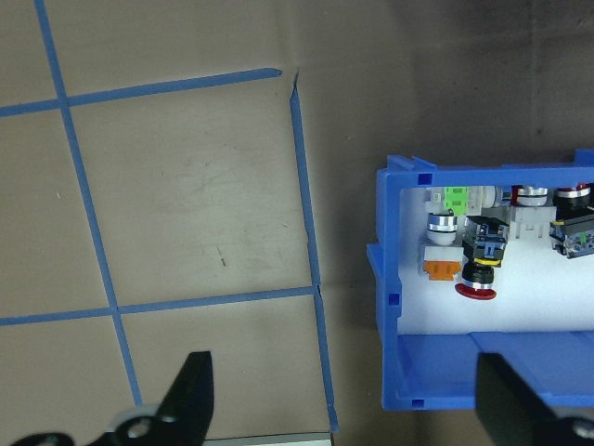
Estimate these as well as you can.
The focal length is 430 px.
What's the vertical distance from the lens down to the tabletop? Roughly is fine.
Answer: 455 millimeters
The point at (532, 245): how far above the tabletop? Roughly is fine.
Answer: 29 millimeters
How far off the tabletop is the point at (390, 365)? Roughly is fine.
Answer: 139 millimeters
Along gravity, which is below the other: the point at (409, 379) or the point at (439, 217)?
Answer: the point at (439, 217)
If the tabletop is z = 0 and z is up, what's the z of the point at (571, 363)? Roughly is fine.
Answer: 90 millimeters
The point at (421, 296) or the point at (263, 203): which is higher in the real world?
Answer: the point at (421, 296)
